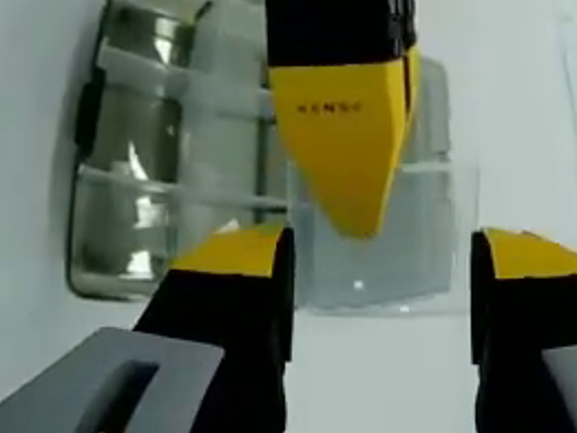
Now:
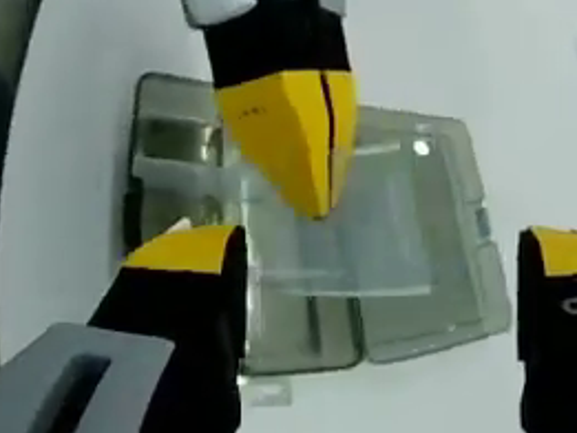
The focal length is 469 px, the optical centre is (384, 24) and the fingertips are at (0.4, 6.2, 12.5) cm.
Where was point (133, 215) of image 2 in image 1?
[90, 109]
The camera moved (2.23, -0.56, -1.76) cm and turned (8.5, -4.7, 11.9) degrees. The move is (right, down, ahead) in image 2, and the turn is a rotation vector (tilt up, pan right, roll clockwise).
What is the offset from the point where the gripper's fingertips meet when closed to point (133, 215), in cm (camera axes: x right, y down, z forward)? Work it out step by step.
Same point in image 1: (90, 109)
Lens distortion: too large to triangulate
Depth ≈ 19.2 cm
Right of the camera ≈ -12.2 cm
Down from the camera ≈ 9.4 cm
Offset = (right, down, depth) - fingertips = (-12.2, 9.4, 19.2) - (0.4, 6.2, 12.5) = (-12.6, 3.2, 6.7) cm
Between the fingers? no
